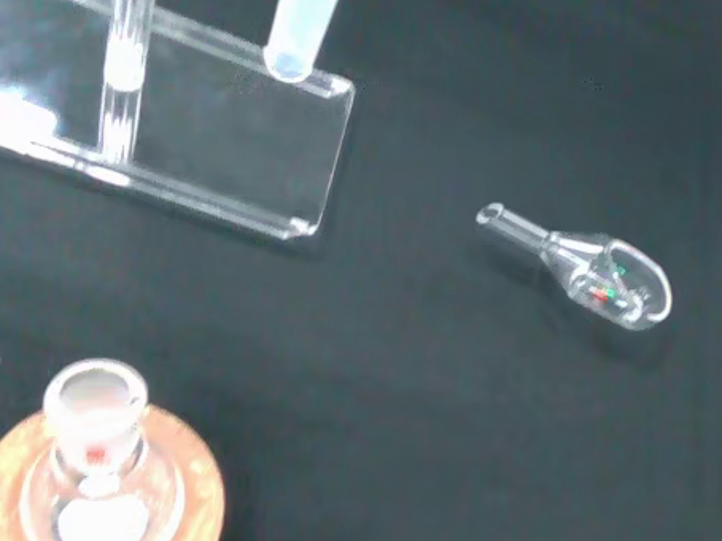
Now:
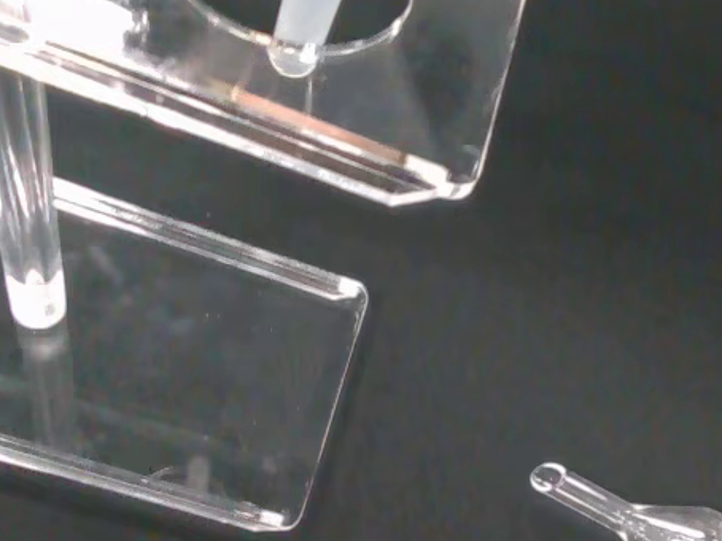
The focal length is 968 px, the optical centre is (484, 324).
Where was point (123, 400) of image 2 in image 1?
[184, 145]
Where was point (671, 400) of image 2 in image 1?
[577, 180]
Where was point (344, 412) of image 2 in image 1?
[340, 168]
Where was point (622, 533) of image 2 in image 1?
[542, 254]
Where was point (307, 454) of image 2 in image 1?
[317, 191]
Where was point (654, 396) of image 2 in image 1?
[564, 176]
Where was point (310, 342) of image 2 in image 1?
[313, 121]
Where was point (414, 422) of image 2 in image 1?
[391, 178]
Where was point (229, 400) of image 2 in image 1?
[259, 152]
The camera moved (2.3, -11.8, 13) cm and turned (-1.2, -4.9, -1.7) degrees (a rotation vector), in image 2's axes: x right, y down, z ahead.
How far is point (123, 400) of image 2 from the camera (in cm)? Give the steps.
Same point in image 1: (184, 145)
Lens distortion: small
Corrected for the turn = (184, 145) rotated by (1.2, 4.9, 1.7) degrees = (277, 121)
Disparity in y = 121 - 400 = -279 px
Pixels from centre = 121 - 324 = -203 px
Depth = (focal length · move down - pixels from centre · move ahead) / disparity = (968 · (-11.8) - (-203) · 13) / (-279) = (-11422.4 - (-2639)) / (-279) = -8783.4 / (-279) = 31.5 cm
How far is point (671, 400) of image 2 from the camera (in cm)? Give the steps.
Same point in image 1: (577, 180)
Lens distortion: small
Corrected for the turn = (577, 180) rotated by (1.2, 4.9, 1.7) degrees = (667, 161)
Disparity in y = 161 - 400 = -239 px
Pixels from centre = 161 - 324 = -163 px
Depth = (focal length · move down - pixels from centre · move ahead) / disparity = (968 · (-11.8) - (-163) · 13) / (-239) = (-11422.4 - (-2119)) / (-239) = -9303.4 / (-239) = 38.9 cm
